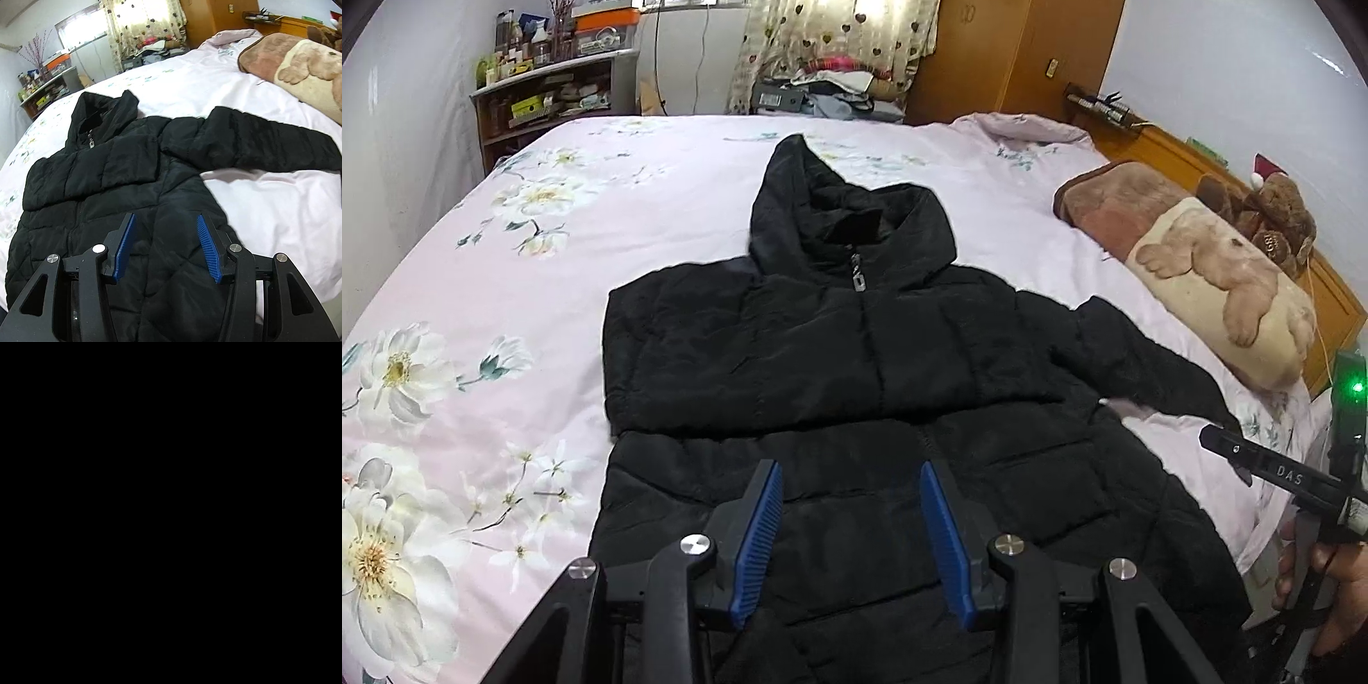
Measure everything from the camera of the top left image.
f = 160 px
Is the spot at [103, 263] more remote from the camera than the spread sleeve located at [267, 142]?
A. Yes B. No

B.

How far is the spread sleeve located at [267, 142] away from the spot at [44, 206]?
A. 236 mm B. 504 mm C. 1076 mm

B.

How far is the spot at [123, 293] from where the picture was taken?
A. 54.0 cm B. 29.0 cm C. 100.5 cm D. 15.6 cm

D.

